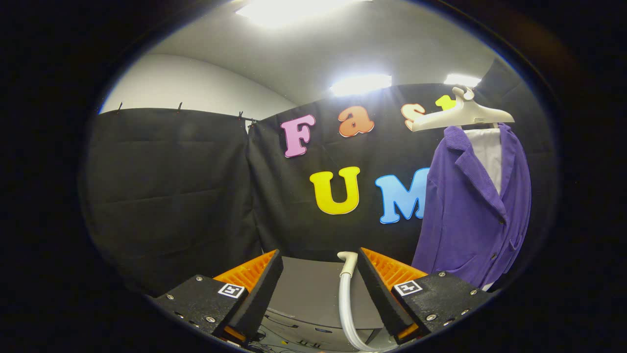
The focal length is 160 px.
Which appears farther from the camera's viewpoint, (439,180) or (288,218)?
(288,218)

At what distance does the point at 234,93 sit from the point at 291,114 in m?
1.069

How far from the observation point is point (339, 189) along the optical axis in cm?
95.4

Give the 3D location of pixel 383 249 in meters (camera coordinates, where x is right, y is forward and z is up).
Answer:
(0.391, 0.821, -0.455)

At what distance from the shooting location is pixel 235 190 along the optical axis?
1000mm

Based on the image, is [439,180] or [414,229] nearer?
[439,180]

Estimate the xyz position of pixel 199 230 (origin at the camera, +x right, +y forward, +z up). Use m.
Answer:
(-0.689, 0.710, -0.315)

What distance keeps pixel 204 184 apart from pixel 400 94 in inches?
55.39

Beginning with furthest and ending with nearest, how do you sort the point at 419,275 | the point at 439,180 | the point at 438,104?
the point at 438,104, the point at 439,180, the point at 419,275

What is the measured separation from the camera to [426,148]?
0.735m

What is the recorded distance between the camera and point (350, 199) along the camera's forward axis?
92.5 cm

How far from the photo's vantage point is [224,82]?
4.065ft

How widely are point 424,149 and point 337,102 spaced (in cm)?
66.2

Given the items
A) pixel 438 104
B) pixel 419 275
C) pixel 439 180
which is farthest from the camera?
pixel 438 104

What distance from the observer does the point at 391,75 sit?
6.586 feet

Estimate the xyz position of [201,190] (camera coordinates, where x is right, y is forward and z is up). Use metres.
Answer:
(-0.693, 0.775, -0.051)

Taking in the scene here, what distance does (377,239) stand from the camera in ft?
2.770

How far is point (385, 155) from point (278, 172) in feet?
2.257

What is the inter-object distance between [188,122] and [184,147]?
21.2 centimetres

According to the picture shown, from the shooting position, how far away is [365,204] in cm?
88.9

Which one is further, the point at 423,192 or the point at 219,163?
the point at 219,163

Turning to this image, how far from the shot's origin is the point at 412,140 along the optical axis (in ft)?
2.543

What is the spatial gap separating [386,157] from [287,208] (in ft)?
2.341
